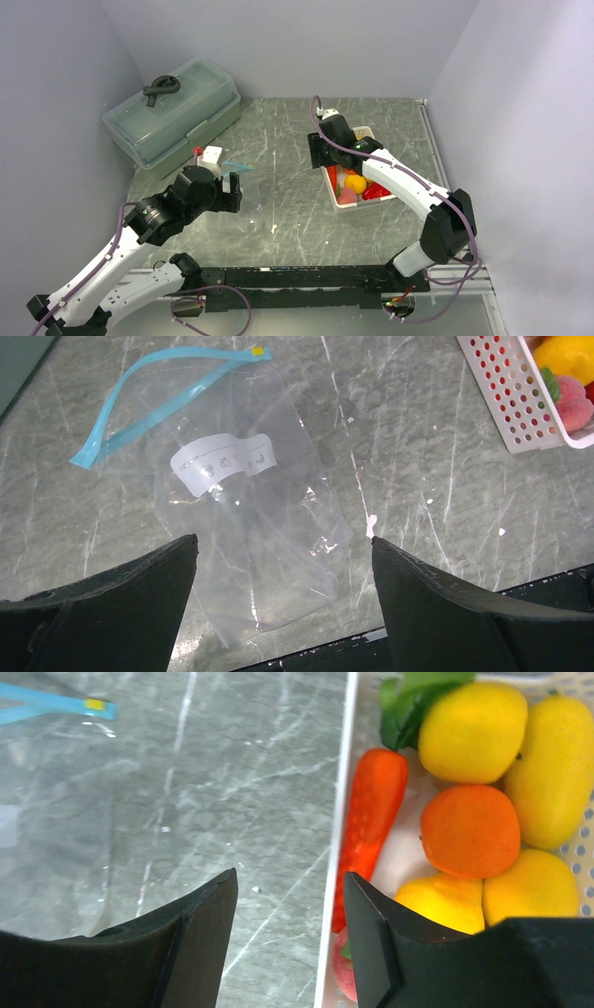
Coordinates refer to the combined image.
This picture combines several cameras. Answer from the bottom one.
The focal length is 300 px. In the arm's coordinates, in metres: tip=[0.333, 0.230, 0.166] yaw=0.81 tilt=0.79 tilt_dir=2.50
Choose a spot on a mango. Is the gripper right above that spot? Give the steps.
Mango: at (553, 769)
Spot straight below the gripper: (315, 844)
Offset right in the image ≈ 0.178 m
Offset up in the image ≈ 0.064 m
Image right, in the arm's axes = (cos(yaw), sin(yaw)) = (cos(0.81), sin(0.81)) = (0.689, 0.724)
Image up, in the arm's axes = (-sin(yaw), cos(yaw)) = (-0.724, 0.689)
Move = offset right * image right + offset up * image up = 0.178 * (0.689, 0.724) + 0.064 * (-0.724, 0.689) = (0.076, 0.173) m
Goal = tip + move = (0.333, 0.230) + (0.076, 0.173) = (0.409, 0.403) m
Distance to move = sqrt(0.076^2 + 0.173^2) = 0.189 m
Lined up (within 0.02 m)? 0.189 >= 0.02, so no
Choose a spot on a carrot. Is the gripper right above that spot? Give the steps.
Carrot: at (371, 813)
Spot straight below the gripper: (315, 844)
Offset right in the image ≈ 0.050 m
Offset up in the image ≈ 0.031 m
Image right, in the arm's axes = (cos(yaw), sin(yaw)) = (cos(0.81), sin(0.81)) = (0.689, 0.724)
Image up, in the arm's axes = (-sin(yaw), cos(yaw)) = (-0.724, 0.689)
Move = offset right * image right + offset up * image up = 0.050 * (0.689, 0.724) + 0.031 * (-0.724, 0.689) = (0.012, 0.058) m
Goal = tip + move = (0.333, 0.230) + (0.012, 0.058) = (0.345, 0.288) m
Distance to move = sqrt(0.012^2 + 0.058^2) = 0.059 m
Lined up (within 0.02 m)? 0.059 >= 0.02, so no
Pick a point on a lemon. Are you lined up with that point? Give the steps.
Lemon: at (473, 731)
Spot straight below the gripper: (315, 844)
Offset right in the image ≈ 0.116 m
Offset up in the image ≈ 0.088 m
Image right, in the arm's axes = (cos(yaw), sin(yaw)) = (cos(0.81), sin(0.81)) = (0.689, 0.724)
Image up, in the arm's axes = (-sin(yaw), cos(yaw)) = (-0.724, 0.689)
Move = offset right * image right + offset up * image up = 0.116 * (0.689, 0.724) + 0.088 * (-0.724, 0.689) = (0.016, 0.145) m
Goal = tip + move = (0.333, 0.230) + (0.016, 0.145) = (0.349, 0.375) m
Distance to move = sqrt(0.016^2 + 0.145^2) = 0.146 m
Lined up (within 0.02 m)? 0.146 >= 0.02, so no
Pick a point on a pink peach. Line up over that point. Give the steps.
Pink peach: at (344, 973)
Spot straight below the gripper: (315, 844)
Offset right in the image ≈ 0.029 m
Offset up in the image ≈ -0.103 m
Image right, in the arm's axes = (cos(yaw), sin(yaw)) = (cos(0.81), sin(0.81)) = (0.689, 0.724)
Image up, in the arm's axes = (-sin(yaw), cos(yaw)) = (-0.724, 0.689)
Move = offset right * image right + offset up * image up = 0.029 * (0.689, 0.724) + (-0.103) * (-0.724, 0.689) = (0.095, -0.050) m
Goal = tip + move = (0.333, 0.230) + (0.095, -0.050) = (0.428, 0.180) m
Distance to move = sqrt(0.095^2 + (-0.050)^2) = 0.107 m
Lined up to begin with (within 0.02 m)? 0.107 >= 0.02, so no
